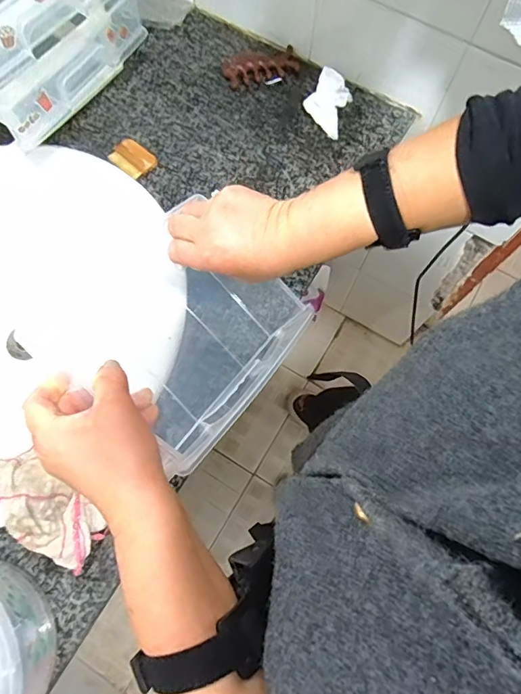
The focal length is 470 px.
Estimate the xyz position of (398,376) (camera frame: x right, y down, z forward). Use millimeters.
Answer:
(84, 18, 289)

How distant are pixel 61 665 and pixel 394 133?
74.9 cm

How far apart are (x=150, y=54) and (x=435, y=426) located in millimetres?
718

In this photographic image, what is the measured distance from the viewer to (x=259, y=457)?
1.286 meters

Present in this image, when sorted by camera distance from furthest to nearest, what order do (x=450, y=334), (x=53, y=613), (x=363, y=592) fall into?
(x=53, y=613)
(x=450, y=334)
(x=363, y=592)

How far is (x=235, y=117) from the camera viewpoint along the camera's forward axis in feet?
2.194

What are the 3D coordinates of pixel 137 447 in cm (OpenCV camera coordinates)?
(-7.7, 6.3, 29.4)

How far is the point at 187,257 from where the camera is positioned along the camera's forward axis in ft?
1.369

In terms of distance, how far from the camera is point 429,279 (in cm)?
101.3

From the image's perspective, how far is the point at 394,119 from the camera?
0.669 m

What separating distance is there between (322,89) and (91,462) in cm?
58.9

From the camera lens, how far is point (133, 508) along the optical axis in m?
0.284

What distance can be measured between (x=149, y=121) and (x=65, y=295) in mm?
271

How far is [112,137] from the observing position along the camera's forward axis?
2.159 feet

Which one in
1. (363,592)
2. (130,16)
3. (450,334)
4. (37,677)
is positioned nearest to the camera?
(363,592)

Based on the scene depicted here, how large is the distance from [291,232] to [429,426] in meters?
0.206

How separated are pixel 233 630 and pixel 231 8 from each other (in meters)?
0.792

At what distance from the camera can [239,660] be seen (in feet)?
0.903

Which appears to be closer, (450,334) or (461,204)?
(450,334)

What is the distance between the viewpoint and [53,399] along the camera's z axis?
13.49 inches

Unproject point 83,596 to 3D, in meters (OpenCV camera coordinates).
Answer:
(-0.184, 0.259, 0.491)

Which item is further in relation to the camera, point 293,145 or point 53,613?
point 293,145
